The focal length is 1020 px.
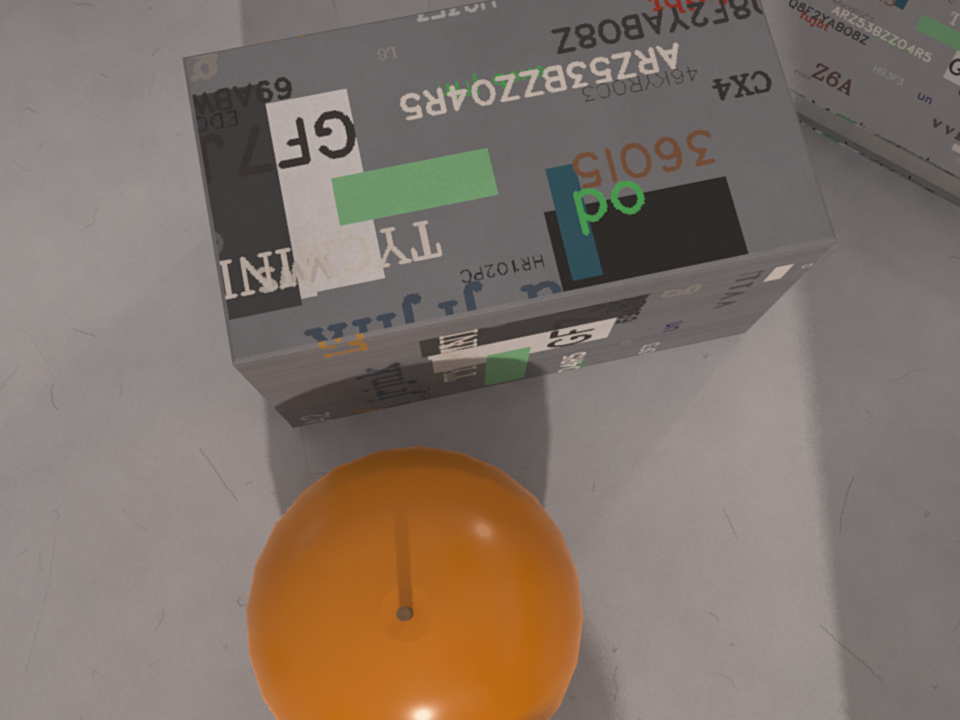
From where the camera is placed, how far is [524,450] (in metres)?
0.259

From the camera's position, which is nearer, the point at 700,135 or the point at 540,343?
the point at 700,135

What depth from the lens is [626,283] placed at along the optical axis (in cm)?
19.7

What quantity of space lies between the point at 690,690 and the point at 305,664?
0.338ft

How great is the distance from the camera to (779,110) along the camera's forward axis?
0.673 feet

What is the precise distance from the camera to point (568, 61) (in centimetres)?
20.7

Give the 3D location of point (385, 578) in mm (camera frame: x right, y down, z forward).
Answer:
(-17, 40, 188)

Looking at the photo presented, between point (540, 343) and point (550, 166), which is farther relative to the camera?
point (540, 343)

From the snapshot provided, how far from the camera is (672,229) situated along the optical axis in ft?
0.652

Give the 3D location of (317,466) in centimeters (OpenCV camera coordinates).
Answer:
(-4.1, 2.7, 25.7)

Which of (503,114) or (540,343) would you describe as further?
(540,343)

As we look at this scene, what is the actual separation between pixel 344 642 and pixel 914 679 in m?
0.145

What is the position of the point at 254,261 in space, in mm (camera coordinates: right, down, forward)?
(-43, -19, 196)

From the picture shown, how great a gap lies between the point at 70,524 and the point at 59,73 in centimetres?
12.5

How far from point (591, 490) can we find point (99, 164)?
0.158 meters

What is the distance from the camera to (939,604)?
0.250m

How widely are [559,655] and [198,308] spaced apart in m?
0.133

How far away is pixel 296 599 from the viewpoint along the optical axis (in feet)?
0.628

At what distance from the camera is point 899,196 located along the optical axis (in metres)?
0.276

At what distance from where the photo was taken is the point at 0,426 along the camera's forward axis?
0.259 metres
